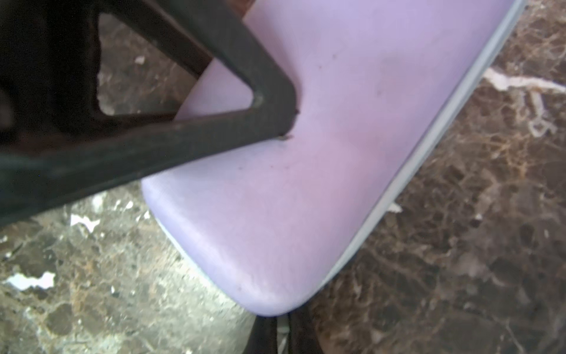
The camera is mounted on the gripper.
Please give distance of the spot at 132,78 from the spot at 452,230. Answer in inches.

Just about 7.5 inches.

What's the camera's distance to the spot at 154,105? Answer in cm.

I'd estimate 11.6 centimetres.

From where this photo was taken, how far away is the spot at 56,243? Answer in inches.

4.5 inches from the camera.

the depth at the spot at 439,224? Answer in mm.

Maybe 95 millimetres.

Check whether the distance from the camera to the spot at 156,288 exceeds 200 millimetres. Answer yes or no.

no

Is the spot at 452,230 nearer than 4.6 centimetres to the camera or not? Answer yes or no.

no

